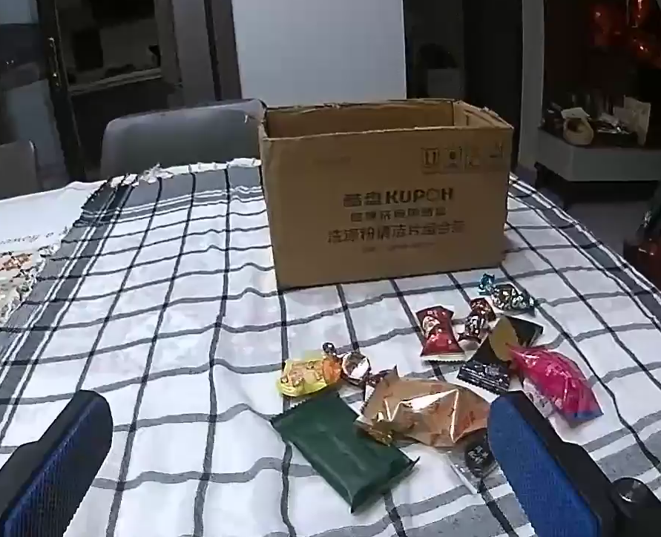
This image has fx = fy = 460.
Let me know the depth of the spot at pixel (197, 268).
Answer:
That's 49.0 cm.
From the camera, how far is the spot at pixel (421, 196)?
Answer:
That's 40.5 cm.
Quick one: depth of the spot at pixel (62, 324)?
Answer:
40.3 cm or so.
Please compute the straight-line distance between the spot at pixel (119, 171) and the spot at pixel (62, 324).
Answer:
roughly 54.4 cm
